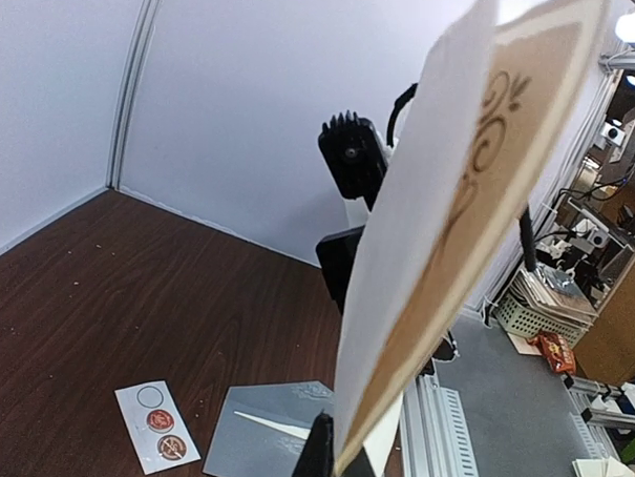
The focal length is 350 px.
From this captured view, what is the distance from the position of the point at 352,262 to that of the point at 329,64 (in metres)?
0.562

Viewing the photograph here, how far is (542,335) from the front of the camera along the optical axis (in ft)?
2.527

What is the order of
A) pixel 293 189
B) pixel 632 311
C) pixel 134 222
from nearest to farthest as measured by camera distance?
pixel 134 222 → pixel 293 189 → pixel 632 311

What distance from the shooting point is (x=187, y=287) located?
57.0 cm

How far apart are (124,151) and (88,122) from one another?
0.160 m

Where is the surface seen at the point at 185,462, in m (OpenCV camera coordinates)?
(-0.146, 0.241, 0.312)

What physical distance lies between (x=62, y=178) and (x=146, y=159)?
0.227m

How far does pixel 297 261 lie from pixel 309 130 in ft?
0.926

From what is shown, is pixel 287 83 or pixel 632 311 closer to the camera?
pixel 287 83

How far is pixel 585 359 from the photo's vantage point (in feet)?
7.322

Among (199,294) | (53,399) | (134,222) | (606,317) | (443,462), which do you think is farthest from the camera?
(606,317)

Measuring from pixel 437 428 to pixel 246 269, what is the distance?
450 mm

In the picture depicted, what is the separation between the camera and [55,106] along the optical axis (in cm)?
50.2

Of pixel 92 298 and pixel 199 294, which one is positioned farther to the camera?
pixel 199 294

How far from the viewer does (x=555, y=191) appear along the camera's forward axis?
697 mm

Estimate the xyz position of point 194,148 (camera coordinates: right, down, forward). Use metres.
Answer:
(-0.283, -0.206, 0.765)

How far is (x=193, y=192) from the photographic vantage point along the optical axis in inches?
31.75

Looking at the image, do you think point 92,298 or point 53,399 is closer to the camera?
point 53,399

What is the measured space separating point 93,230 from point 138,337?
0.292 metres

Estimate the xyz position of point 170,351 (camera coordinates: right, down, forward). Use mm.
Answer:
(-203, 153, 442)

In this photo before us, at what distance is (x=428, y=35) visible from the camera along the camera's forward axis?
61.3 centimetres

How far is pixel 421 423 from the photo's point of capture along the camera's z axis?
472 mm

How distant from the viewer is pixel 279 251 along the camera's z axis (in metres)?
0.837
